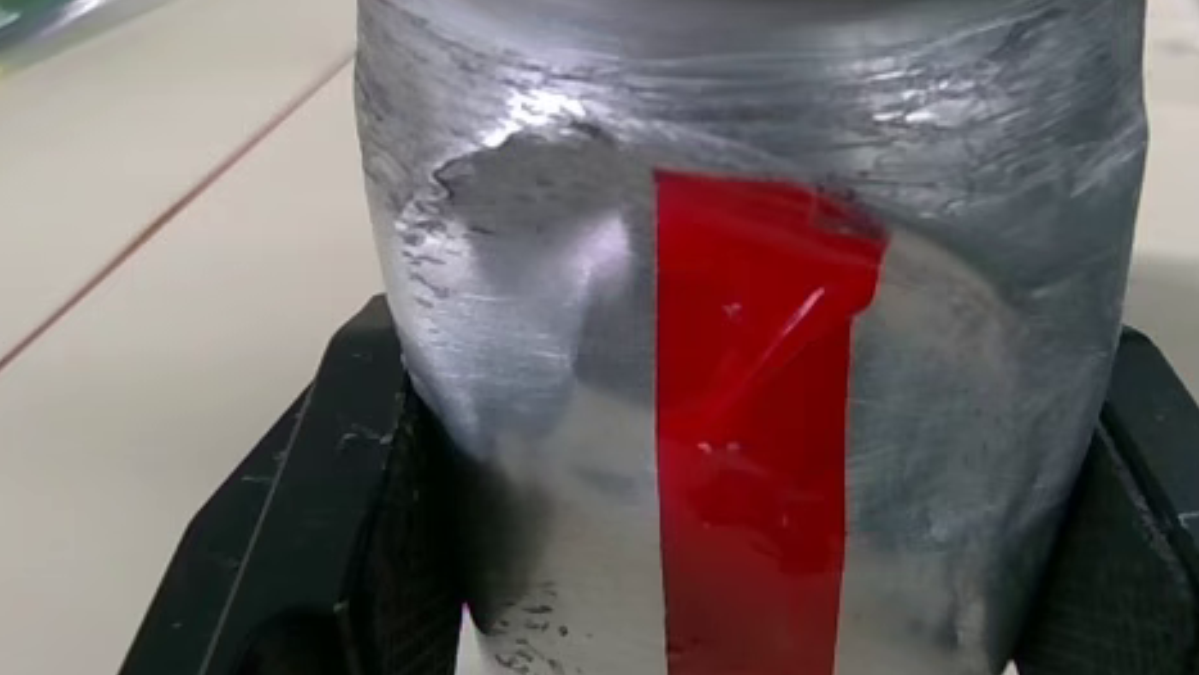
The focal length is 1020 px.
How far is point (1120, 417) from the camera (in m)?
0.067
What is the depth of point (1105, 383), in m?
0.066
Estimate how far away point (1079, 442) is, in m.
0.065
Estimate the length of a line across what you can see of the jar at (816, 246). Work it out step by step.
Physical span ~ 4.6 cm
Opposite edges: (378, 246), (1128, 246)
Apparent span = 1128 - 378 = 750 px
